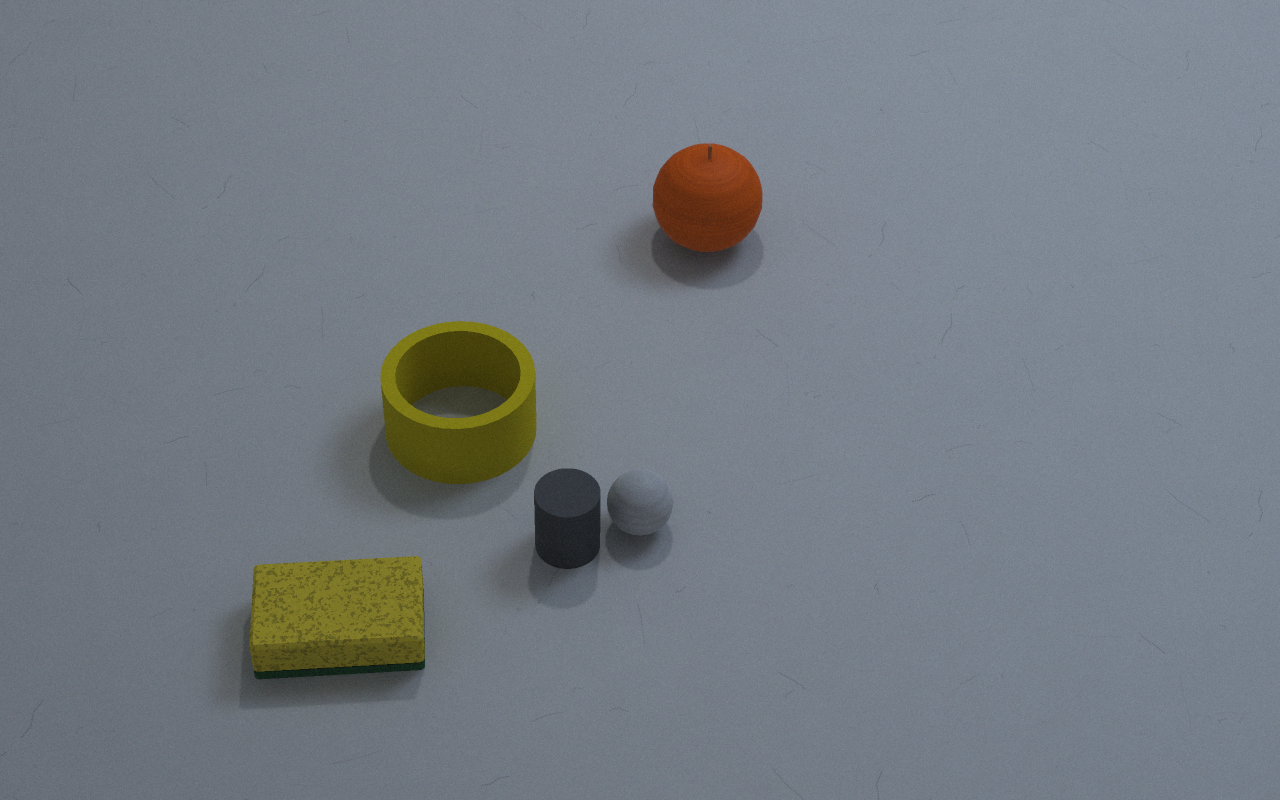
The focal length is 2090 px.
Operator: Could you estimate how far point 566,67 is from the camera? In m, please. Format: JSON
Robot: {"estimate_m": 1.57}
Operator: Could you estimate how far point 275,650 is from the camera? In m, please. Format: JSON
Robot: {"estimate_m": 1.15}
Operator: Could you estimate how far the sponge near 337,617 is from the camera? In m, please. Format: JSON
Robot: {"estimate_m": 1.16}
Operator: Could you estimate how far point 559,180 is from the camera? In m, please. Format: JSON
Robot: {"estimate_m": 1.48}
